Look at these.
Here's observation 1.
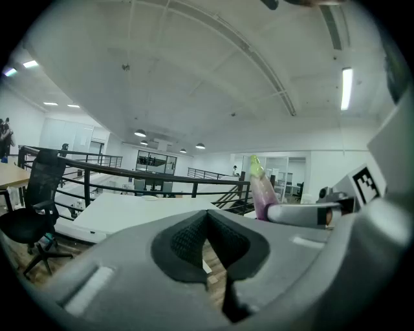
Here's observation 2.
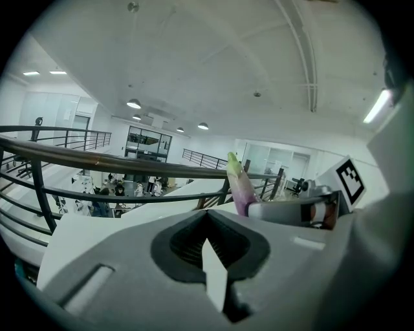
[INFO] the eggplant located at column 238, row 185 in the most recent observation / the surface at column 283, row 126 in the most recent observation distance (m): 4.81
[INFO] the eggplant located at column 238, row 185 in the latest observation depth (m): 0.14
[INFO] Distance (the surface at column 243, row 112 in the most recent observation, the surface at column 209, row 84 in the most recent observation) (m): 2.16
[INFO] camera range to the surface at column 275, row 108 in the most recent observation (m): 3.21
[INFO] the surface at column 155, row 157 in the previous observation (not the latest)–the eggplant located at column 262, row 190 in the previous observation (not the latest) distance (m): 7.72
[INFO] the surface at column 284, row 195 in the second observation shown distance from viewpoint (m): 4.48
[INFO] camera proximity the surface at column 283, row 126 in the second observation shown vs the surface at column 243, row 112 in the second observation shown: surface at column 283, row 126 in the second observation shown
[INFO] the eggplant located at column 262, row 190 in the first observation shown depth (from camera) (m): 0.13
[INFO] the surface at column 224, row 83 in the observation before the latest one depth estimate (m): 2.36
